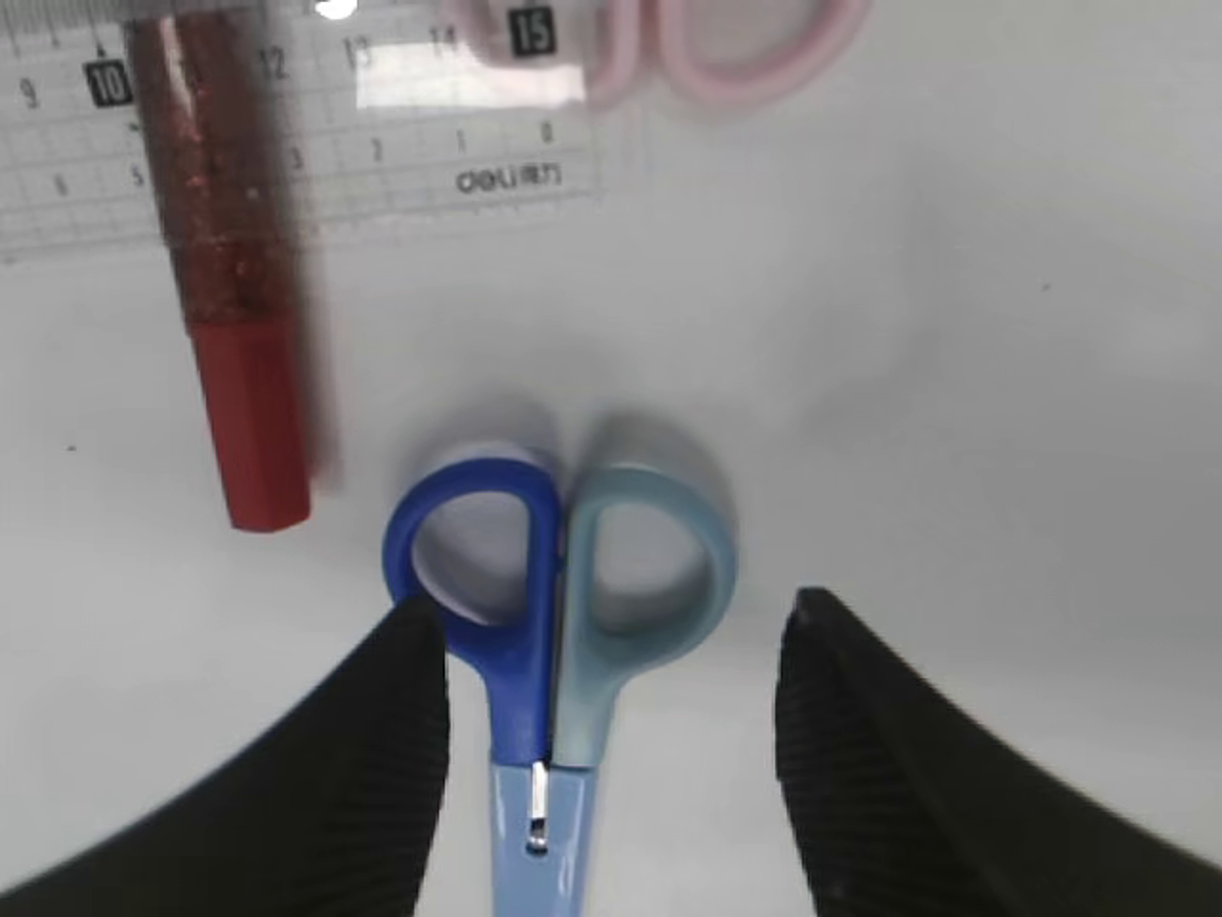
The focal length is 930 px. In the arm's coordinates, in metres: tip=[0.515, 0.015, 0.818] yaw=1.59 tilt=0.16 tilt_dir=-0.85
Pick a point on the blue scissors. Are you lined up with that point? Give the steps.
Blue scissors: pixel (556, 612)
Going straight down, the gripper lands at: (622, 514)
Error right in the picture: about -0.010 m
Error up in the picture: about -0.019 m
Picture right, in the arm's axes = (cos(yaw), sin(yaw)) = (cos(1.59), sin(1.59)) = (-0.019, 1.000)
Picture up, in the arm's axes = (-sin(yaw), cos(yaw)) = (-1.000, -0.019)
Move = error right * picture right + error up * picture up = -0.010 * (-0.019, 1.000) + (-0.019) * (-1.000, -0.019) = (0.019, -0.010) m
Target = tip + move = (0.515, 0.015) + (0.019, -0.010) = (0.534, 0.005) m
Distance to move = sqrt(0.019^2 + (-0.010)^2) = 0.021 m
Lined up (within 0.02 m)? 0.021 >= 0.02, so no
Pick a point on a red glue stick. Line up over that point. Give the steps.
Red glue stick: pixel (231, 325)
Going straight down, the gripper lands at: (622, 514)
Error right in the picture: about -0.051 m
Error up in the picture: about 0.031 m
Picture right, in the arm's axes = (cos(yaw), sin(yaw)) = (cos(1.59), sin(1.59)) = (-0.019, 1.000)
Picture up, in the arm's axes = (-sin(yaw), cos(yaw)) = (-1.000, -0.019)
Move = error right * picture right + error up * picture up = -0.051 * (-0.019, 1.000) + 0.031 * (-1.000, -0.019) = (-0.030, -0.052) m
Target = tip + move = (0.515, 0.015) + (-0.030, -0.052) = (0.485, -0.037) m
Distance to move = sqrt((-0.030)^2 + (-0.052)^2) = 0.060 m
Lined up already (within 0.02 m)? 0.060 >= 0.02, so no
